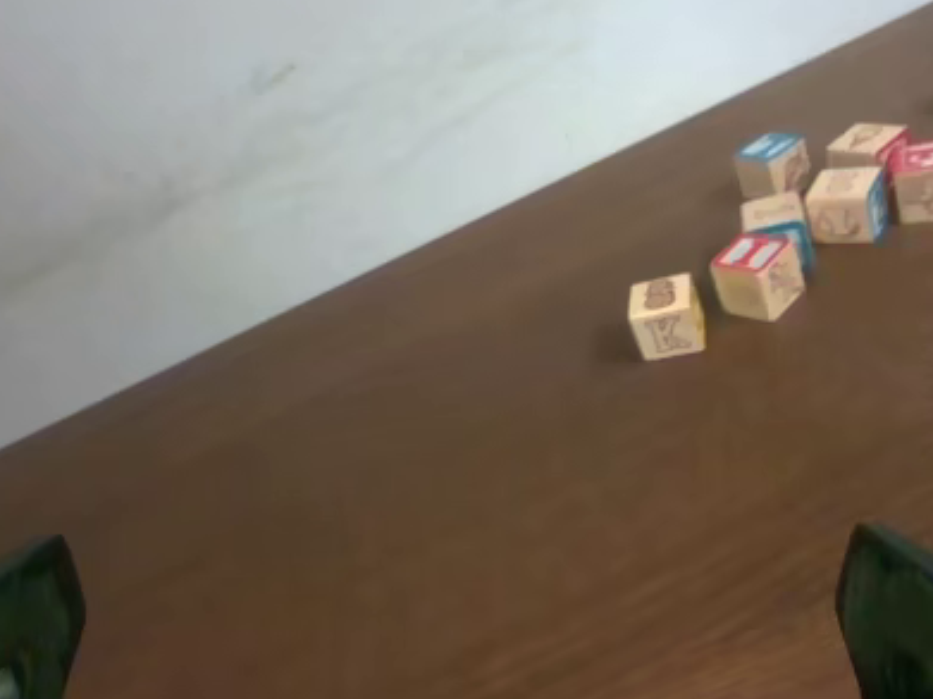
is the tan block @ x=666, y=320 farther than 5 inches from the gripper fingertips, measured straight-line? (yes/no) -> Yes.
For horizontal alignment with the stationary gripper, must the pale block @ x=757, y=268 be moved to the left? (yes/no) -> Yes.
